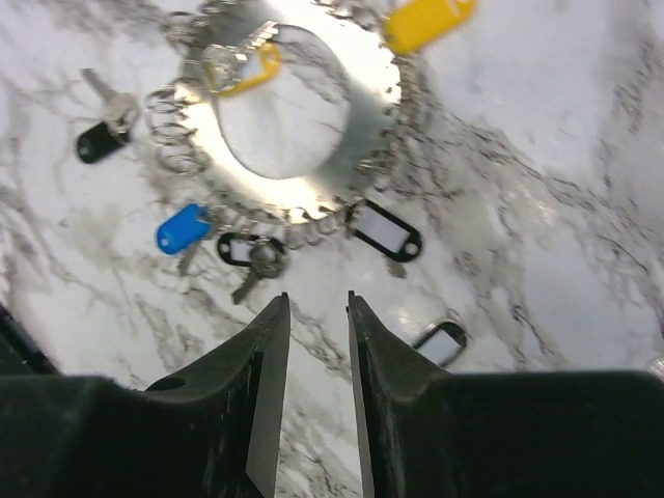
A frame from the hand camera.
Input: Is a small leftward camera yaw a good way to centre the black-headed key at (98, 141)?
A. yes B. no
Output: A
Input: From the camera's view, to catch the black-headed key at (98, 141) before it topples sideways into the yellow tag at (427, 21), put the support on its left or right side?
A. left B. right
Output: B
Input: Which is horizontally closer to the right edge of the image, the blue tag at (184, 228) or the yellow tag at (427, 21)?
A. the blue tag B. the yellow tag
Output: B
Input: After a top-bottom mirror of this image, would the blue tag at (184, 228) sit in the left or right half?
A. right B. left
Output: B
